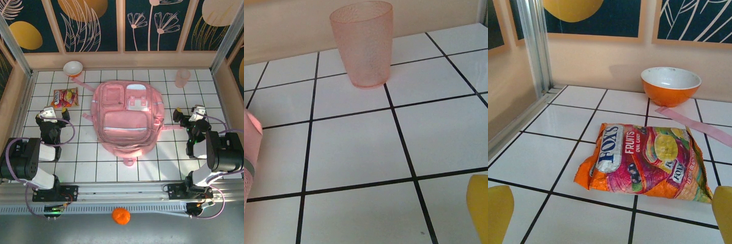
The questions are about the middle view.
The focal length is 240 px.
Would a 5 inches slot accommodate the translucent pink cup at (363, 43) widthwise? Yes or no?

yes

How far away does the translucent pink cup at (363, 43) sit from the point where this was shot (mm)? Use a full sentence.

In camera coordinates, the translucent pink cup at (363, 43) has a depth of 283 millimeters.

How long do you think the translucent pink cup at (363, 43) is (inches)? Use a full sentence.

At full length, the translucent pink cup at (363, 43) measures close to 4.5 inches.

